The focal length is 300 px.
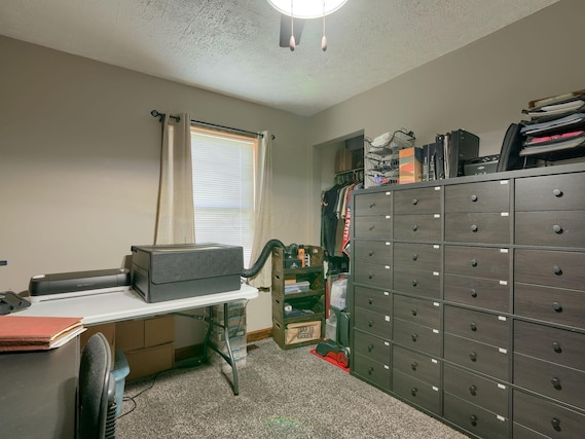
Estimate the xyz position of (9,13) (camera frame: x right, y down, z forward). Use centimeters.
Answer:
(-179, -130, 190)

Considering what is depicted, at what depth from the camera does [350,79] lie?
108 inches

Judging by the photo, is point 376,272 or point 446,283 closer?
point 446,283

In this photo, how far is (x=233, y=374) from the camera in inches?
86.9

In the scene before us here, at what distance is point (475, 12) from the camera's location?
72.0 inches

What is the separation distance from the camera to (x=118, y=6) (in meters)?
1.83

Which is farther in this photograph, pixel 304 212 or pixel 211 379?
pixel 304 212

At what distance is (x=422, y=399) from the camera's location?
197cm

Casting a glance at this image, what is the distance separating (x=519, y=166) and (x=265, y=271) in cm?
240

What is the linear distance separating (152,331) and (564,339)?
8.89 ft

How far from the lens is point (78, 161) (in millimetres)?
2390

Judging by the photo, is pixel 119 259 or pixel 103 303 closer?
pixel 103 303

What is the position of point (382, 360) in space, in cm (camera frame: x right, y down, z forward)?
(68, 106, 222)

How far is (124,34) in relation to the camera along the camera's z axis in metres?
2.09

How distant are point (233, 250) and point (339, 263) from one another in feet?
6.01

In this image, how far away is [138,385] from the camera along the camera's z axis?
91.6 inches

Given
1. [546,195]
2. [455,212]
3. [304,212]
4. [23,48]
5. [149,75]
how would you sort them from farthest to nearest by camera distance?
[304,212]
[149,75]
[23,48]
[455,212]
[546,195]

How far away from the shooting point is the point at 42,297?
1913 mm

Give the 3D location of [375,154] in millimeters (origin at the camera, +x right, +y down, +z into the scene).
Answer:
(782, -606, 2773)

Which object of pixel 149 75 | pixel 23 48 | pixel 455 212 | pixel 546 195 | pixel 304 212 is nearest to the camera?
pixel 546 195

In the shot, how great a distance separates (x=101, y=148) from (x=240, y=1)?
162 centimetres

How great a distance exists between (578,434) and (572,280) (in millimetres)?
701

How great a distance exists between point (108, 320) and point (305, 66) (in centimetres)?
231
